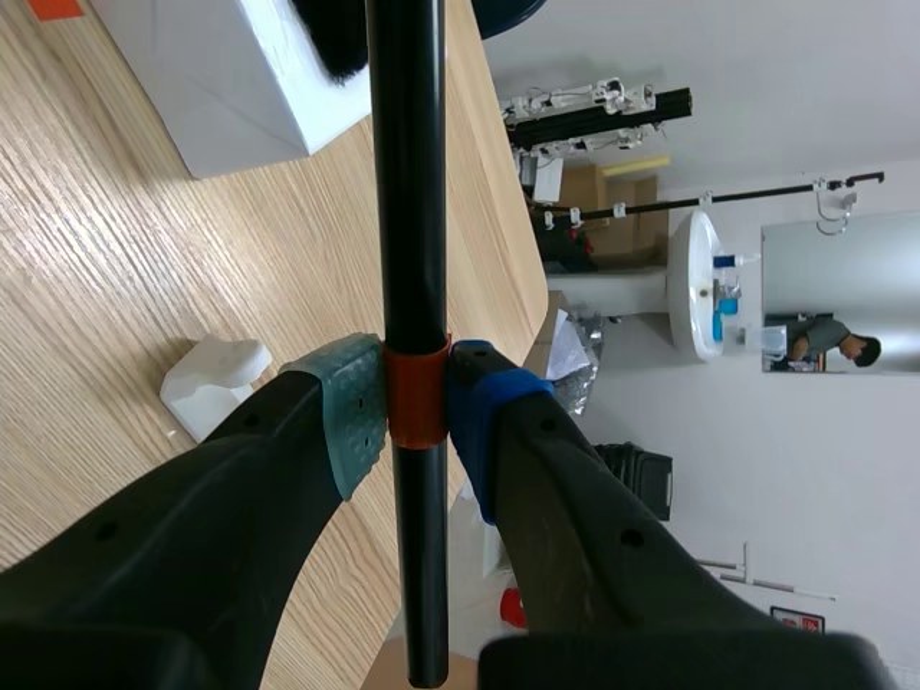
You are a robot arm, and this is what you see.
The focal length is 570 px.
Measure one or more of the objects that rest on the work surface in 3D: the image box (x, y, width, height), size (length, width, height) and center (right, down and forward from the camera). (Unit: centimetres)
- white plastic part: [160, 334, 112, 109]; [4.1, 3.1, 5.5]; [-11.2, 2.1, 26.4] cm

